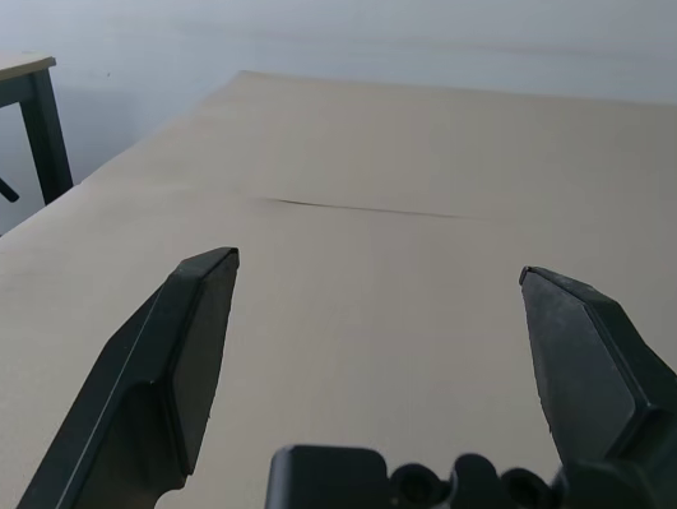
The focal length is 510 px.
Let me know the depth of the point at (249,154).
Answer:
54.9 centimetres
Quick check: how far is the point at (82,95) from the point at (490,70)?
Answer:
110.1 centimetres
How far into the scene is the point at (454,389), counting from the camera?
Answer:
24.3 centimetres
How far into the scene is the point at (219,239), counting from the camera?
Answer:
37.9 centimetres
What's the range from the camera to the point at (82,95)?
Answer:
141.4 centimetres
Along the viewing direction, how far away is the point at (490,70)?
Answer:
100.3 centimetres
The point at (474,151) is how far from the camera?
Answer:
54.8 centimetres
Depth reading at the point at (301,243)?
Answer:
37.4 centimetres
